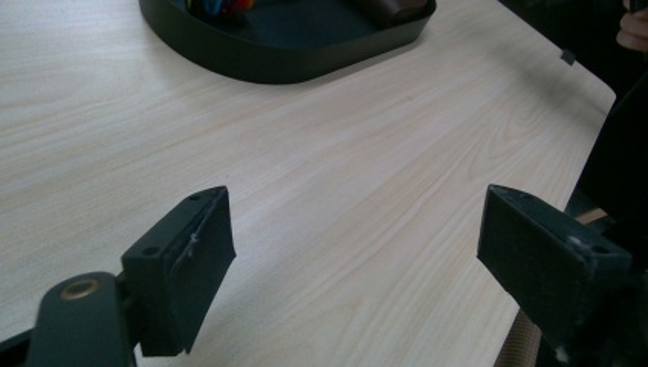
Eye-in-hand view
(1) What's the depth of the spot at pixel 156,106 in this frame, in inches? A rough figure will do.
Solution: It's about 7 in away.
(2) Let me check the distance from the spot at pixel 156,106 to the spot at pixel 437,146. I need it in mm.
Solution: Close to 195 mm.
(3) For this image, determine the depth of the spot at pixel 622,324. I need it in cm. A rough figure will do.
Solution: 6 cm.
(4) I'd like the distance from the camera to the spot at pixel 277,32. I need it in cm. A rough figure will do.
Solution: It's 26 cm away.
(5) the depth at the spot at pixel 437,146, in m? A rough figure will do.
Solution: Looks like 0.26 m.
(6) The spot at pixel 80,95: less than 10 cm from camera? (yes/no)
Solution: no
